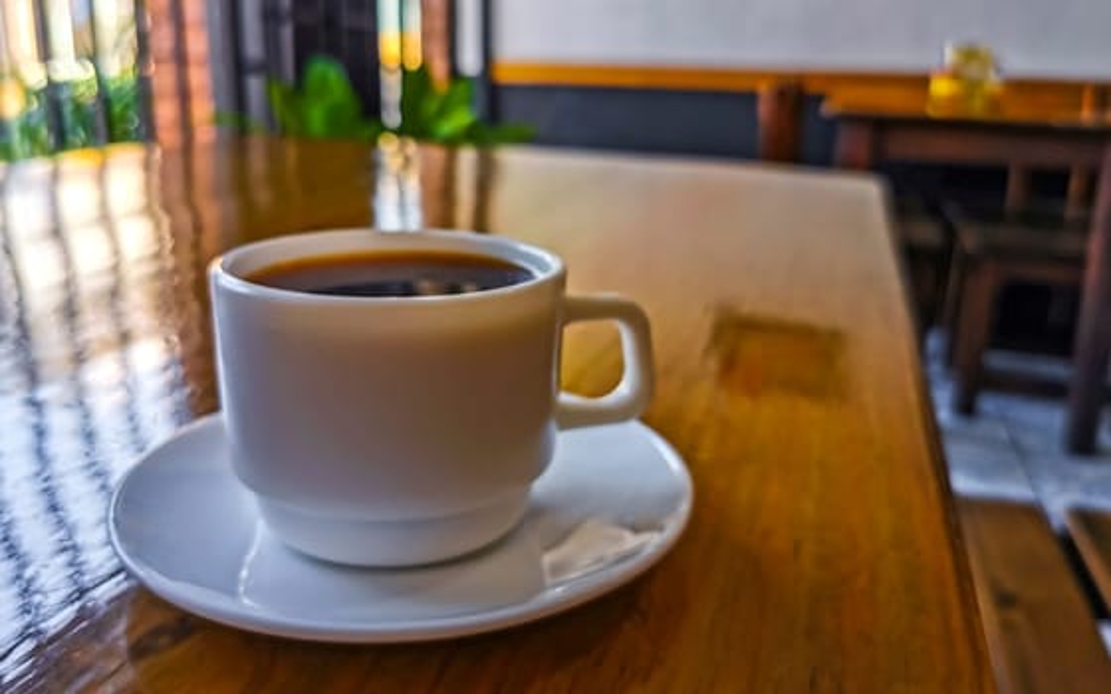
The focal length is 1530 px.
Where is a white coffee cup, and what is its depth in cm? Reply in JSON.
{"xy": [403, 397], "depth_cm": 36.6}
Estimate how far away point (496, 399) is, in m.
0.379
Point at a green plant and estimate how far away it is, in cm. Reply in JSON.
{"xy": [348, 115], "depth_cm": 205.9}
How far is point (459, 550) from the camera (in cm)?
38.1
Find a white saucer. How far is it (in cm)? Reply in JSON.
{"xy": [399, 605], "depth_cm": 36.1}
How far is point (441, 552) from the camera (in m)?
0.379
